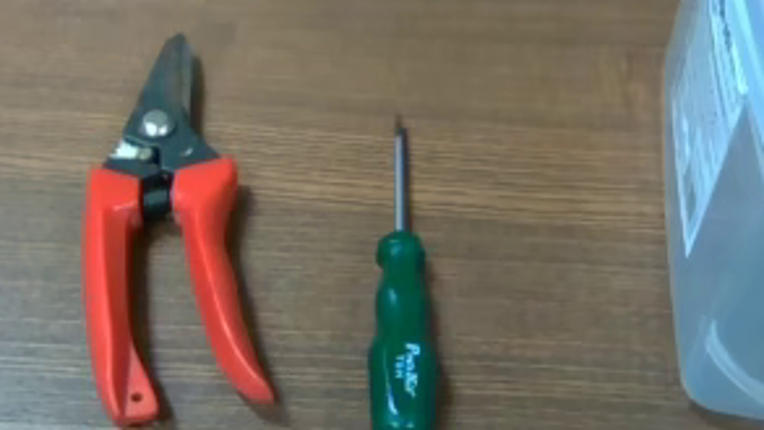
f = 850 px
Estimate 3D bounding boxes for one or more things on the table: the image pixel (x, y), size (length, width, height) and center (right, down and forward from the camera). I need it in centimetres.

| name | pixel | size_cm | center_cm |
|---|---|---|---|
| red pruning shears | [160, 165] | [16.2, 4.9, 1.8] | [-7.2, -0.3, 28.0] |

